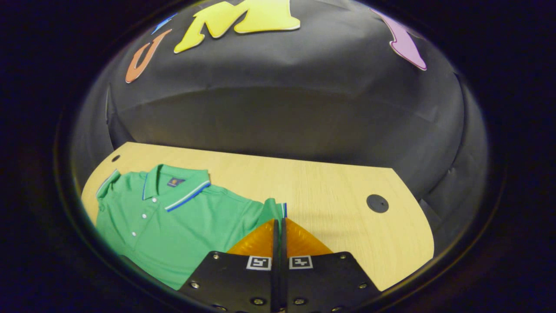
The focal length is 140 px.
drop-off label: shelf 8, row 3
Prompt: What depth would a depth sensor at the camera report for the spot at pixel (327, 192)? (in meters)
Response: Looks like 0.230 m.

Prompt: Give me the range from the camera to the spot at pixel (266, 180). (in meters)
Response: Roughly 0.252 m from the viewpoint.

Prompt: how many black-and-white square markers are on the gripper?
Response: There are two square markers on the gripper.

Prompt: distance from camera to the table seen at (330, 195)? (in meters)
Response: 0.224 m, roughly.

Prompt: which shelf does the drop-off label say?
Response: The label says shelf 8.

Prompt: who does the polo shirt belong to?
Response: Can't tell who owns it from the photo.

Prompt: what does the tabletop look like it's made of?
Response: light wood or wood-effect laminate

